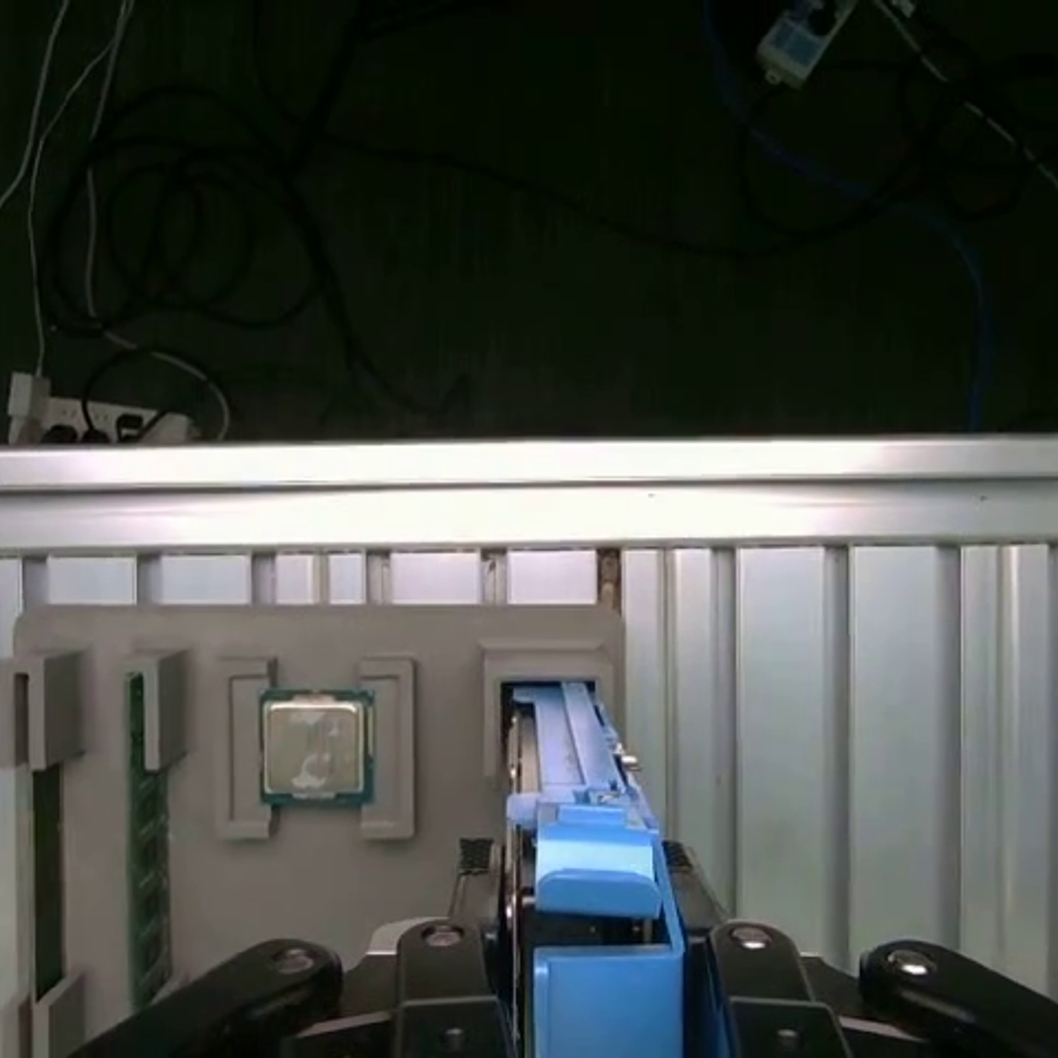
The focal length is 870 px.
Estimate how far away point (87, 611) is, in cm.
29.4
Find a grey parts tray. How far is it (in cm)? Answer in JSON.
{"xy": [437, 882], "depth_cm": 29.5}
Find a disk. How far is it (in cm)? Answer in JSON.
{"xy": [580, 770], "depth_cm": 18.0}
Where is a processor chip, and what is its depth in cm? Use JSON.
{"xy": [318, 743], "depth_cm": 28.2}
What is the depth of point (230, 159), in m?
1.133
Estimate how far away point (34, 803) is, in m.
0.281
